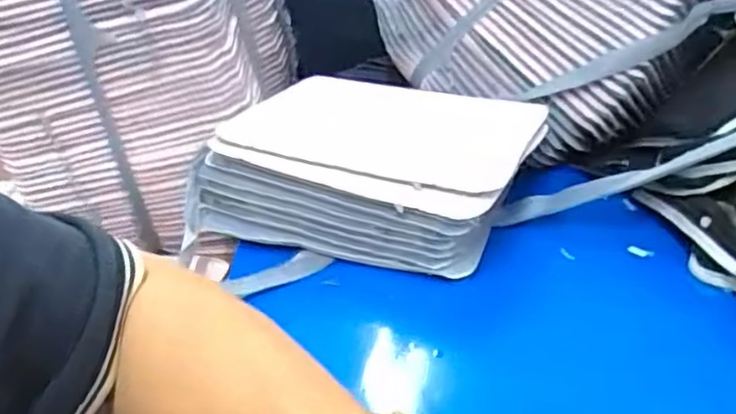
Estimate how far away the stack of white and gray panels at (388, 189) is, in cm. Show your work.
Endpoints: (208, 142), (506, 190)
Physical size ≈ 35.1 cm
Apparent size = √((506 - 208)² + (190 - 142)²) = 302 px
Focal length ≈ 670 px
Distance = focal length × physical size / apparent size = 670 × 35.1 / 302 = 77.9 cm
